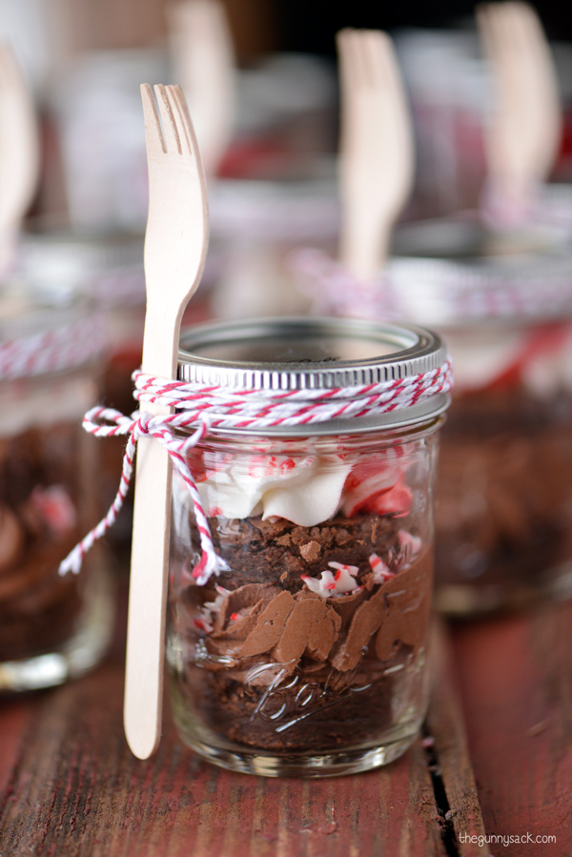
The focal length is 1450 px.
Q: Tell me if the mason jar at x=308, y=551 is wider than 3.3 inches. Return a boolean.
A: False
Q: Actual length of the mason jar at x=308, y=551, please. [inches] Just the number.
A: 4.5
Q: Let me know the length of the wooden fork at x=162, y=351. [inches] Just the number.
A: 6.5
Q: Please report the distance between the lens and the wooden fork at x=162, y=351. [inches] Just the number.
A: 14.1
